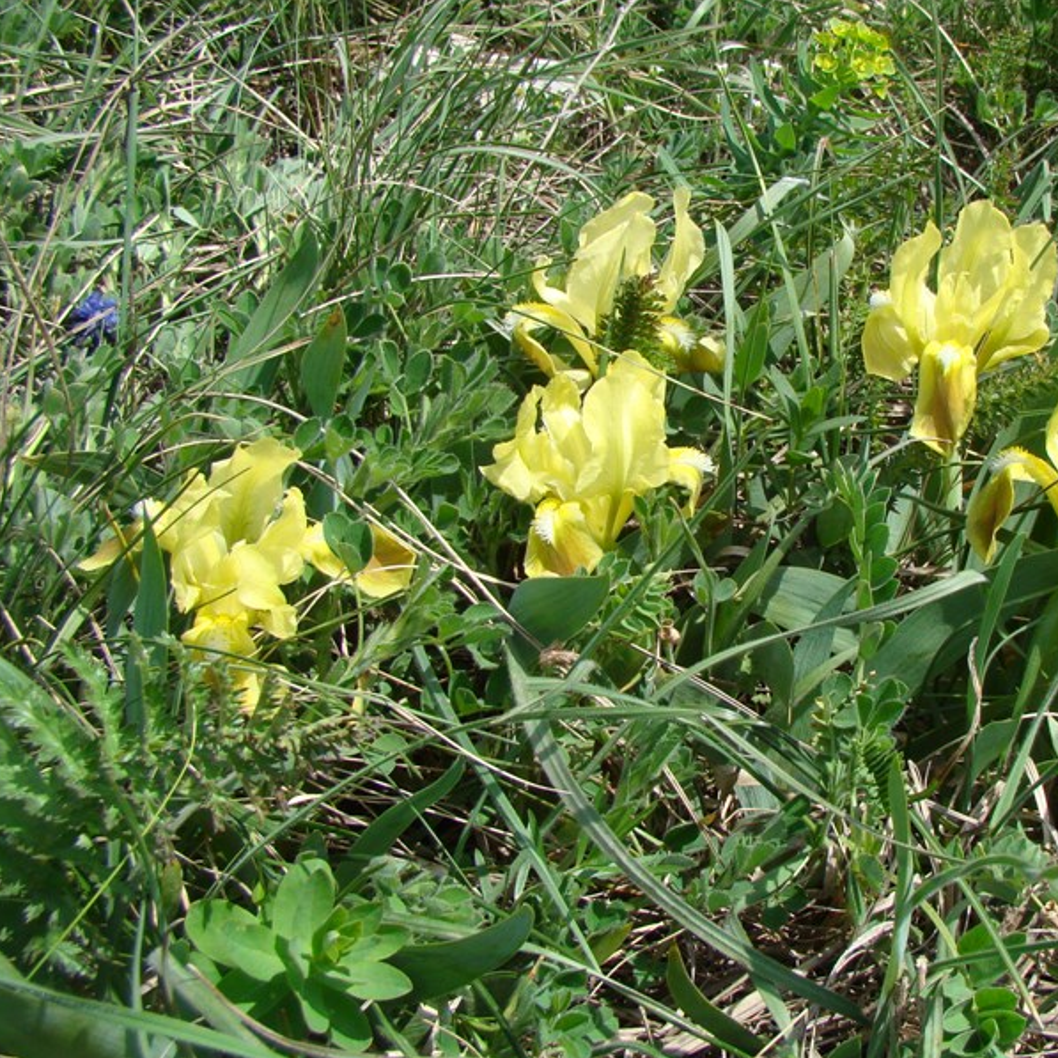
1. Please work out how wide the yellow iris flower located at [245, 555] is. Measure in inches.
It measures about 2.8 inches.
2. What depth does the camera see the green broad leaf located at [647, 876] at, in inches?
The green broad leaf located at [647, 876] sits about 16.7 inches away.
